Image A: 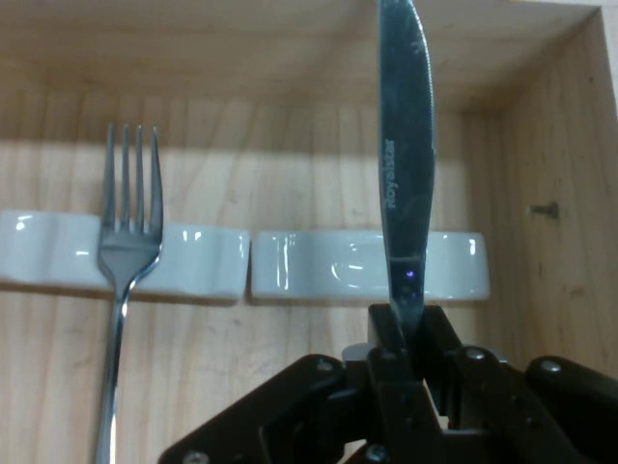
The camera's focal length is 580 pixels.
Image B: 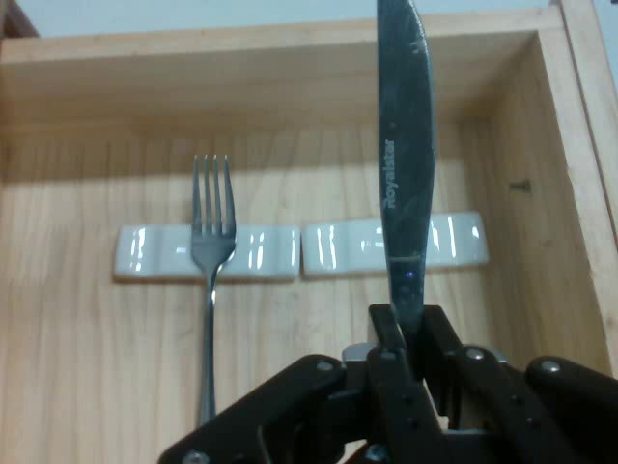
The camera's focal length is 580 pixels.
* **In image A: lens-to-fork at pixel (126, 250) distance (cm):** 26.4
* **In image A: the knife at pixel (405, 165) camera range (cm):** 16.8
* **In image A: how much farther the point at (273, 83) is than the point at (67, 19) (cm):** 4.6
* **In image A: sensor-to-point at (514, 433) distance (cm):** 10.0
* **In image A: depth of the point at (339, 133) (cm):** 30.6
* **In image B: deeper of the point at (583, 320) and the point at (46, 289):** point at (46, 289)
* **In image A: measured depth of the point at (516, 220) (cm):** 29.5
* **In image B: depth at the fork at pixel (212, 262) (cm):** 35.8
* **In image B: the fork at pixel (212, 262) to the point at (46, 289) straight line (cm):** 10.8
